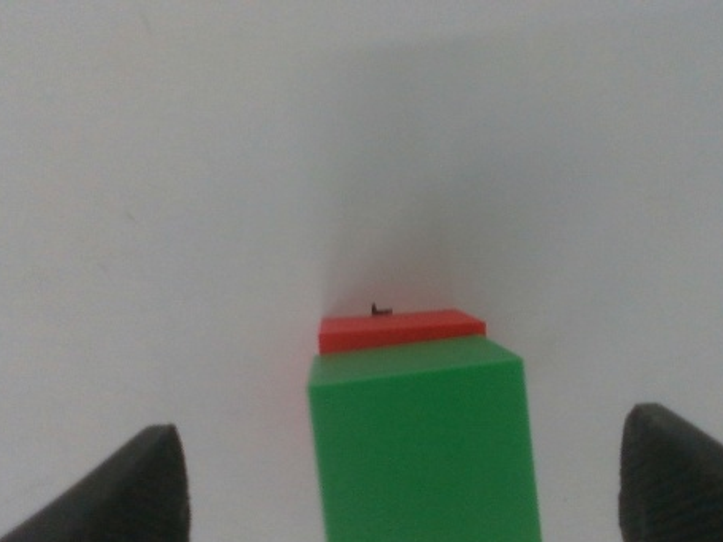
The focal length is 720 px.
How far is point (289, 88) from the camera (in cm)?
23.4
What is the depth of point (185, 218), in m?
0.23
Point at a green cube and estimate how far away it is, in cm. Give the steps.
Location: (418, 404)
Opposite edges: (320, 470), (532, 448)
Size in the image = sqrt((532 - 320)**2 + (470 - 448)**2) = 213 px
Actual size ~ 4.3 cm
Distance from the camera = focal length * actual size / size in the image = 720 * 4.3 / 213 = 14.5 cm
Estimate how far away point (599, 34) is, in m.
0.24
